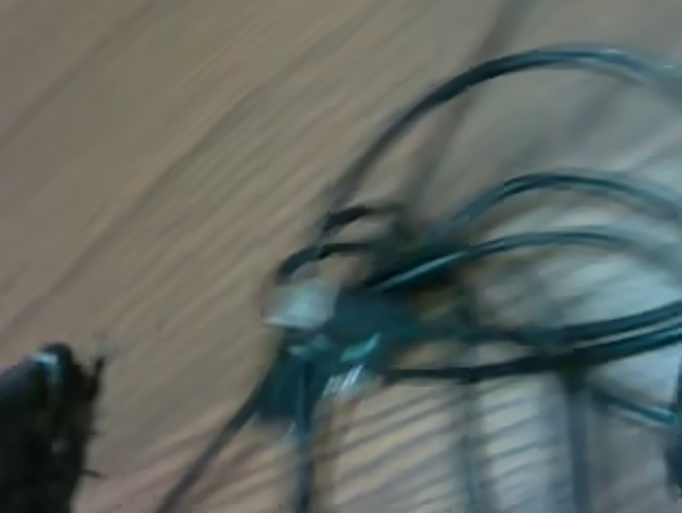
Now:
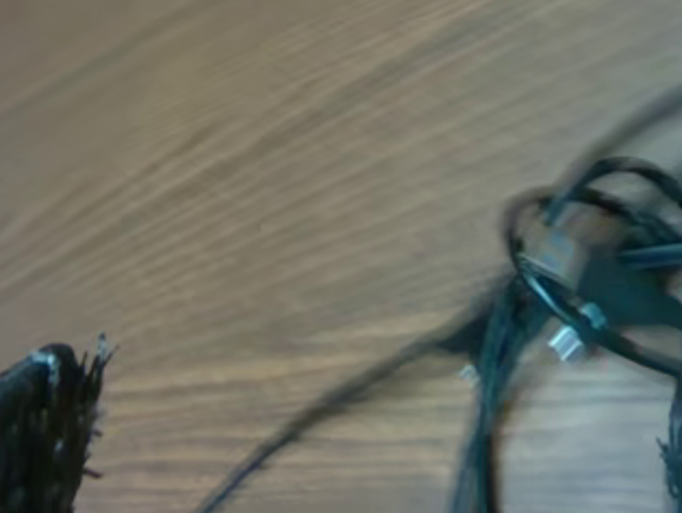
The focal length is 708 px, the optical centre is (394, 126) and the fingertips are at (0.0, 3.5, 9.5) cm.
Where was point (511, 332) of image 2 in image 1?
[306, 388]
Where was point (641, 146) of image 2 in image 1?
[372, 189]
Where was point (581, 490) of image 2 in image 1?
[400, 510]
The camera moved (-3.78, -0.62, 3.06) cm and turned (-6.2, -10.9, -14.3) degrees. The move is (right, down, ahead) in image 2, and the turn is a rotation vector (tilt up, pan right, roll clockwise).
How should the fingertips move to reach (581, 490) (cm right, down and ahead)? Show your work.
Same point in image 1: (400, 510)
Lens distortion: small
With the camera's turn undone = (400, 510) rotated by (6.2, 10.9, 14.3) degrees = (449, 425)
Shift in x = 449 - 581 = -132 px
Pixels from centre = 449 - 394 = 55 px
Depth = (focal length * move right - pixels from centre * move ahead) / shift = (708 * (-3.78) - 55 * 3.06) / (-132) = (-2676.24 - 168.3) / (-132) = -2844.54 / (-132) = 21.5 cm
Right of the camera = (x - centre x) * depth / focal length = (581 - 394) * 21.5 / 708 = 5.7 cm
Down from the camera = (y - centre y) * depth / focal length = (490 - 126) * 21.5 / 708 = 11.1 cm
From the fingertips = (right, down, depth) - fingertips = (5.7, 11.1, 21.5) - (0.0, 3.5, 9.5) = (5.7, 7.6, 12.0) cm
Between the fingers? no
